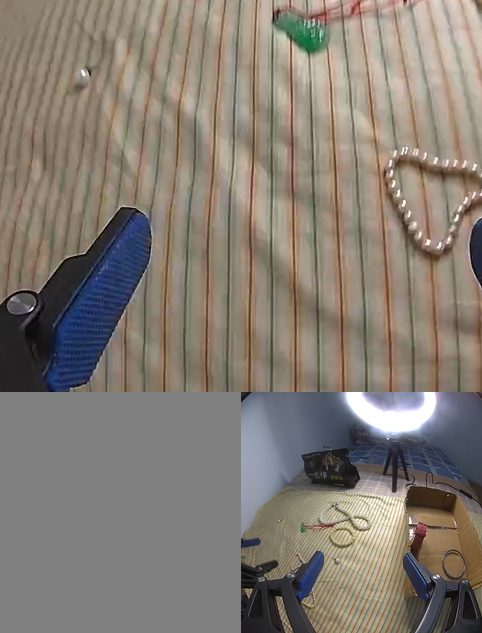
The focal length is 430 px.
<question>Which lies at a shorter distance from the camera: the point at x=148, y=58 or the point at x=25, y=318?
(a) the point at x=25, y=318 (b) the point at x=148, y=58</question>
<answer>(a)</answer>
<question>I need the actual distance from the point at x=25, y=318 to the point at x=225, y=266, not the on-screen one.
(a) 23.8 centimetres (b) 11.5 centimetres (c) 5.5 centimetres</question>
<answer>(b)</answer>
<question>The point at x=376, y=114 is how far from the camera?
(a) 40.9 centimetres (b) 8.5 centimetres (c) 18.6 centimetres</question>
<answer>(c)</answer>
